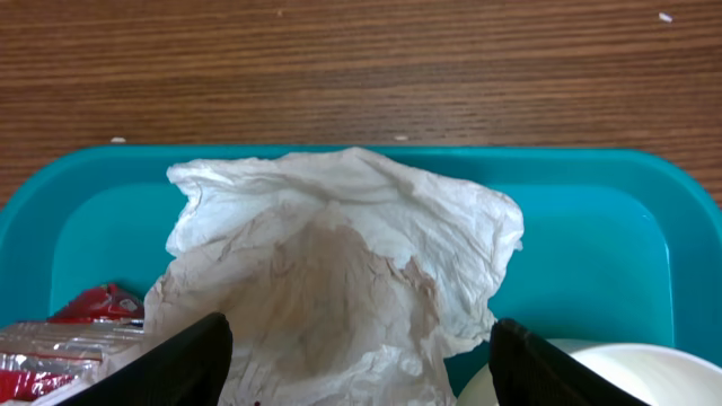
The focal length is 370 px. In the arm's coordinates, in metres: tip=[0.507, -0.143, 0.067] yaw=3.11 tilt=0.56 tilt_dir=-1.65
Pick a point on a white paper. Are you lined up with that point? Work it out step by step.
White paper: at (344, 248)
Where the gripper would land: (356, 310)
Gap right in the picture ≈ -0.005 m
Gap up in the picture ≈ 0.021 m
Picture right, in the arm's axes = (cos(yaw), sin(yaw)) = (cos(3.11), sin(3.11)) = (-1.000, 0.032)
Picture up, in the arm's axes = (-sin(yaw), cos(yaw)) = (-0.032, -1.000)
Move = gap right * picture right + gap up * picture up = -0.005 * (-1.000, 0.032) + 0.021 * (-0.032, -1.000) = (0.004, -0.021) m
New position = tip + move = (0.507, -0.143) + (0.004, -0.021) = (0.511, -0.164) m
Distance to move = sqrt(0.004^2 + (-0.021)^2) = 0.021 m
Lined up (within 0.02 m)? 0.021 >= 0.02, so no
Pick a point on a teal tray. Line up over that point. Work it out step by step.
Teal tray: at (615, 274)
Where the gripper would land: (356, 310)
Gap right in the picture ≈ 0.116 m
Gap up in the picture ≈ 0.010 m
Picture right, in the arm's axes = (cos(yaw), sin(yaw)) = (cos(3.11), sin(3.11)) = (-1.000, 0.032)
Picture up, in the arm's axes = (-sin(yaw), cos(yaw)) = (-0.032, -1.000)
Move = gap right * picture right + gap up * picture up = 0.116 * (-1.000, 0.032) + 0.010 * (-0.032, -1.000) = (-0.116, -0.006) m
New position = tip + move = (0.507, -0.143) + (-0.116, -0.006) = (0.391, -0.149) m
Distance to move = sqrt((-0.116)^2 + (-0.006)^2) = 0.116 m
Already lined up (within 0.02 m)? 0.116 >= 0.02, so no
